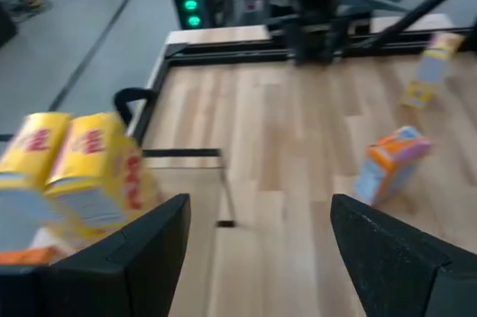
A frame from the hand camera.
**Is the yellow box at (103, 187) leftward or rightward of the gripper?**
left

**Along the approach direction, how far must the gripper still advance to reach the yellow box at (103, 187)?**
about 86 mm

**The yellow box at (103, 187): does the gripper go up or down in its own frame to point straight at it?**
down

